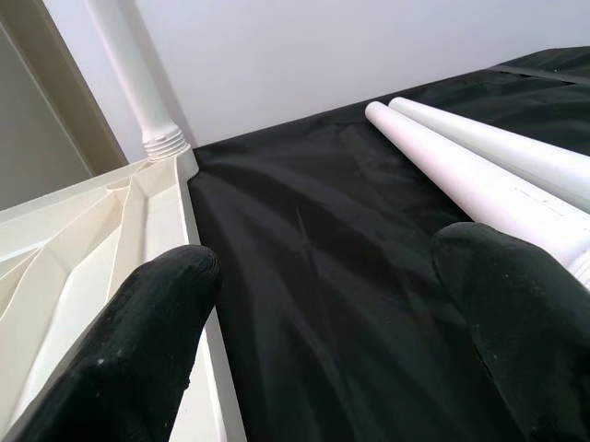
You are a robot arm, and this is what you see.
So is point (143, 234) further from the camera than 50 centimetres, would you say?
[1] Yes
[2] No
2
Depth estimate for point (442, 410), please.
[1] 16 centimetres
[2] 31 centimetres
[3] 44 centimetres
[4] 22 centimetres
1
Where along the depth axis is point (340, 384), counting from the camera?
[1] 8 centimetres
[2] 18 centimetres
2
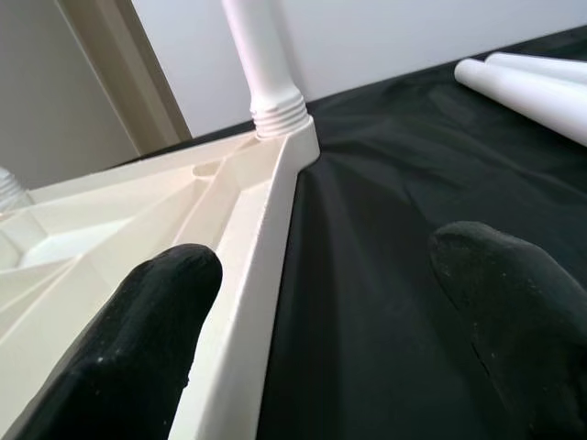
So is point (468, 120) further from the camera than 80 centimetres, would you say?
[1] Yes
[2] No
2
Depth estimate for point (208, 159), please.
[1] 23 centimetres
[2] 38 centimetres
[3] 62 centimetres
2
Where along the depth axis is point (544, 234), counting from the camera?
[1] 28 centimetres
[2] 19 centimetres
2
